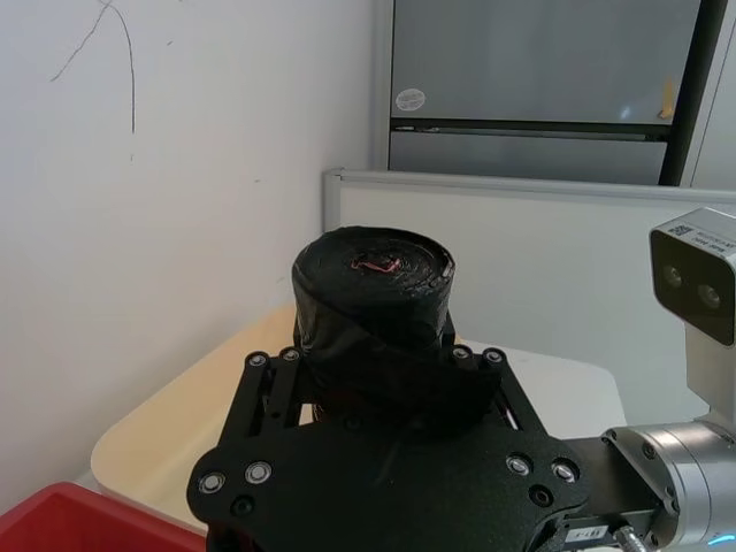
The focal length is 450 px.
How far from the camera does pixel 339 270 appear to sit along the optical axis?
0.460ft

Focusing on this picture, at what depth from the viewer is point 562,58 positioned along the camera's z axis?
97.1 cm

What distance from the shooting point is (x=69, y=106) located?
363 mm

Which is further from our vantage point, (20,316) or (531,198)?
(531,198)

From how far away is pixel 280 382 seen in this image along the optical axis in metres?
0.145

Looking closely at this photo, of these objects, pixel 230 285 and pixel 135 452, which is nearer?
pixel 135 452

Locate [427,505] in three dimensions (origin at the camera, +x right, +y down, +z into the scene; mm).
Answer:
(13, 53, 102)

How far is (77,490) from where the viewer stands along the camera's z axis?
1.049 ft

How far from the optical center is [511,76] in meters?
1.005

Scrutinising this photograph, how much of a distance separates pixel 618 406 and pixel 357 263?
605 millimetres

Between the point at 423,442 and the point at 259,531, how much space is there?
45 mm

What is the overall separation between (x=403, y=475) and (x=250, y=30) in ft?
1.998

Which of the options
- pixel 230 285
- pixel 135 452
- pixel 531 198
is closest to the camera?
pixel 135 452

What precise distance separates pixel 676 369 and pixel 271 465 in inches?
35.85

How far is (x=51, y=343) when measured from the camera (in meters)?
0.379

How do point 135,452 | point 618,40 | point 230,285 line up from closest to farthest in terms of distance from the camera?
point 135,452
point 230,285
point 618,40

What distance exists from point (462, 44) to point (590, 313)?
645 mm

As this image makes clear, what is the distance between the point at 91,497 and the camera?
0.314 meters

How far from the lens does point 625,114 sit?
0.970m

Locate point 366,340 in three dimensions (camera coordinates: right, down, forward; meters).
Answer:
(-0.001, 0.020, 0.129)

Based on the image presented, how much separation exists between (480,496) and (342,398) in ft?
0.164

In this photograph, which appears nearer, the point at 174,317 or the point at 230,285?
the point at 174,317

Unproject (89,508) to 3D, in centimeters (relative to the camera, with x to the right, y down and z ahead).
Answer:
(-19.3, 16.5, 30.9)
